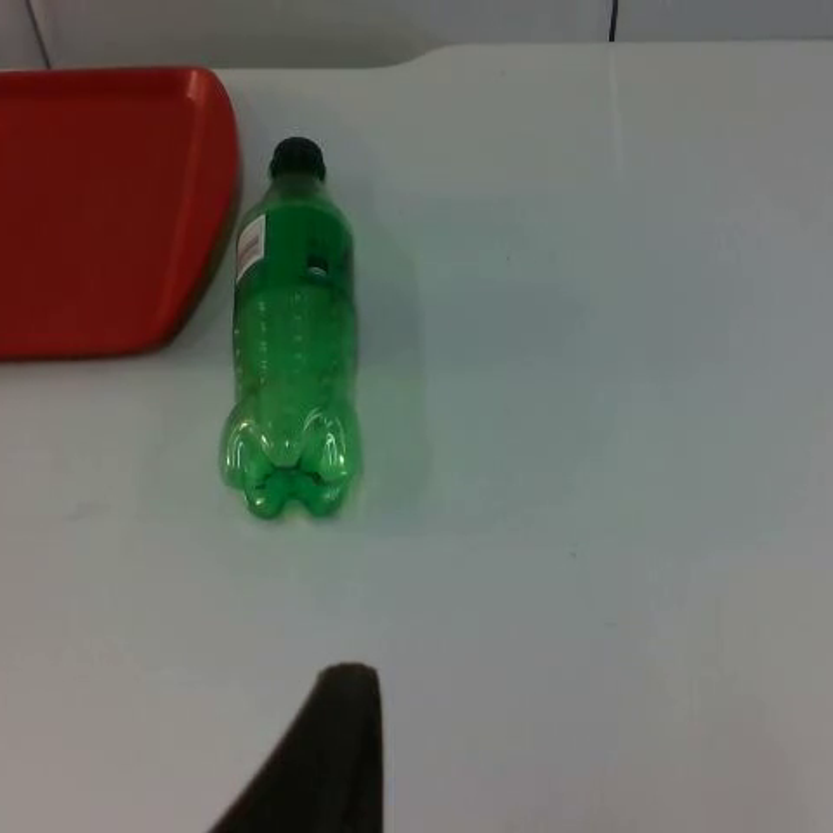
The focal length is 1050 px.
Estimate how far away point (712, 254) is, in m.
0.58
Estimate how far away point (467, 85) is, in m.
0.70
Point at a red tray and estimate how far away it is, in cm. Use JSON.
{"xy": [51, 207], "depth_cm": 62.4}
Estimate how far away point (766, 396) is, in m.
0.52
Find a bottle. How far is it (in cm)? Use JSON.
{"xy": [290, 434], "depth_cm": 45.0}
